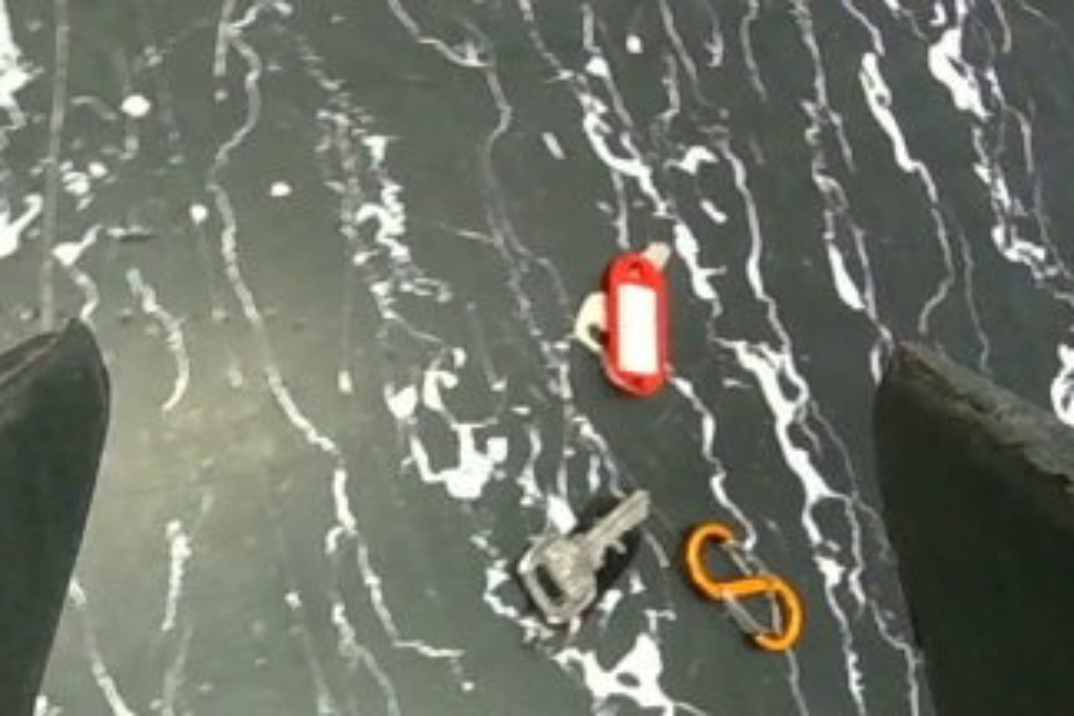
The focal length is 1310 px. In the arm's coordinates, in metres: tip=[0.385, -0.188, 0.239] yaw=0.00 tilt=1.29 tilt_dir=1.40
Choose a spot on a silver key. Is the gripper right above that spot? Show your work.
Silver key: at (561, 568)
Spot straight below the gripper: (44, 544)
Gap right in the picture ≈ 0.152 m
Gap up in the picture ≈ 0.001 m
Picture right, in the arm's axes = (cos(yaw), sin(yaw)) = (cos(0.00), sin(0.00)) = (1.000, 0.000)
Picture up, in the arm's axes = (-sin(yaw), cos(yaw)) = (0.000, 1.000)
Move = gap right · picture right + gap up · picture up = 0.152 · (1.000, 0.000) + 0.001 · (0.000, 1.000) = (0.152, 0.001) m
Goal = tip + move = (0.385, -0.188) + (0.152, 0.001) = (0.537, -0.187) m
Length of the move = √(0.152² + 0.001²) = 0.152 m
Lined up (within 0.02 m)? 0.152 ≥ 0.02, so no
